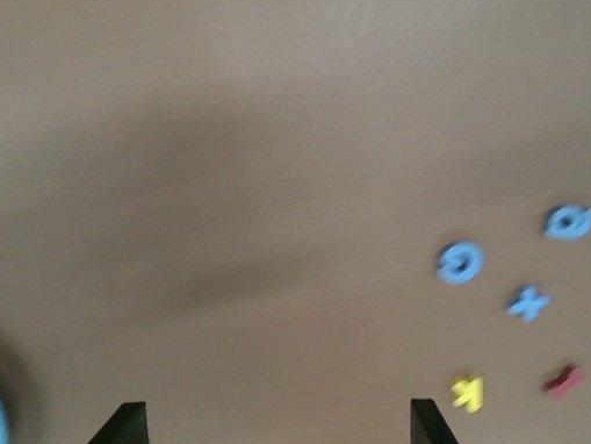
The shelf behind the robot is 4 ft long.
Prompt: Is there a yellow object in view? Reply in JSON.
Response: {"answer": "yes"}

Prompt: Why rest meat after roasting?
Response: Resting helps the meat keep its juices when it is cut.

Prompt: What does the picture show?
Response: A few small colourful letter-shaped pieces lie on a plain brownish surface, with two dark gripper tips at the bottom edge.

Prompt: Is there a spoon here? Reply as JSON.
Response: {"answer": "no"}

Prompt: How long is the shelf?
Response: 4 ft

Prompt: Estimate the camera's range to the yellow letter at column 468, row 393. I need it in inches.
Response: 15.2 inches

